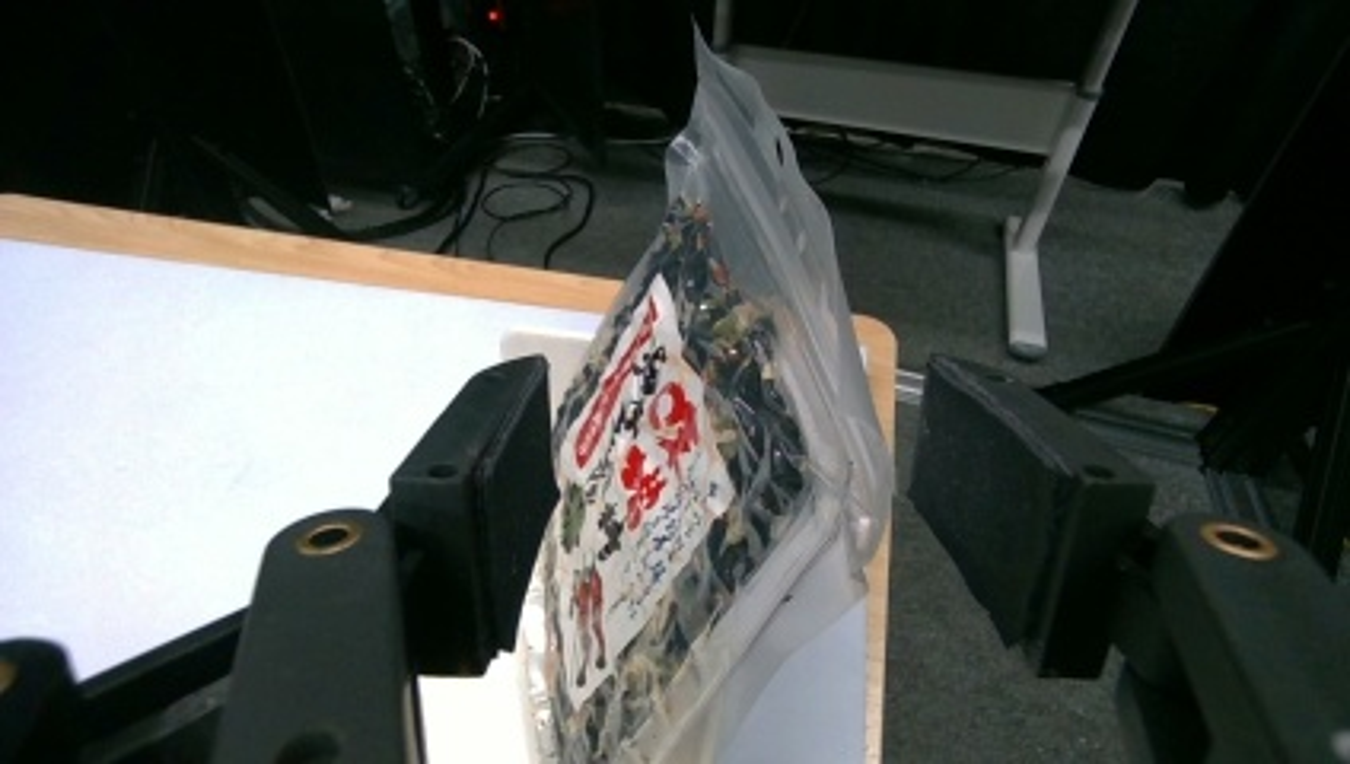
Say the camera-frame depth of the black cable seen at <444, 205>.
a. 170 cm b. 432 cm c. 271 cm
a
